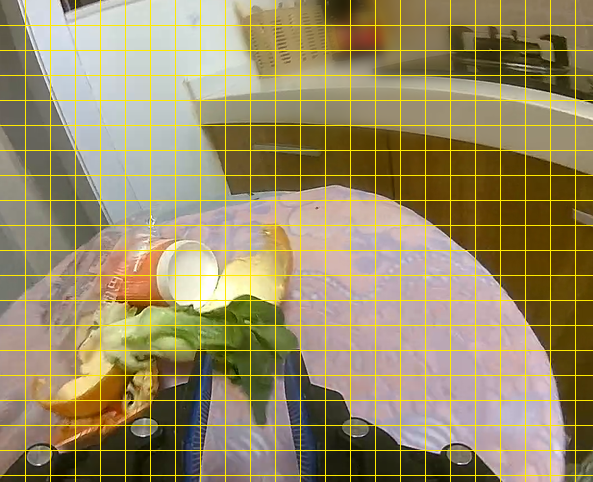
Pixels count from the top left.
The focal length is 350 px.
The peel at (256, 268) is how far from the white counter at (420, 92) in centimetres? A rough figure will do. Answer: 25cm.
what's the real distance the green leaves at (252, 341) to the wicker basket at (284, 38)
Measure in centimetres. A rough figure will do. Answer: 65cm.
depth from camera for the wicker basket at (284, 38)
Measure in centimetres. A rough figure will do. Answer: 63cm.
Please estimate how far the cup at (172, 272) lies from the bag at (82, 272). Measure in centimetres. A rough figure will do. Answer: 9cm.
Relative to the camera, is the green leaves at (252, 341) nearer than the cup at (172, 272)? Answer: Yes.
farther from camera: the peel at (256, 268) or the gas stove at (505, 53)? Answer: The gas stove.
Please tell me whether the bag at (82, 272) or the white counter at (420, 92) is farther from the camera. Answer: The white counter.
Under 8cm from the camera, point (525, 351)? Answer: No.
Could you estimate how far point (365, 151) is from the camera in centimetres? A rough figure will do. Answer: 43cm.
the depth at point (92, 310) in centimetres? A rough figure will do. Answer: 23cm.
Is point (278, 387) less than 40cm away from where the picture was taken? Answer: Yes.
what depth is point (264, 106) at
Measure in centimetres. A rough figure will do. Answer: 50cm.
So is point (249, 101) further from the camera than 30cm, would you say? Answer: Yes.
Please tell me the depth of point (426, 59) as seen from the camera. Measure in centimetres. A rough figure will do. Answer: 48cm.
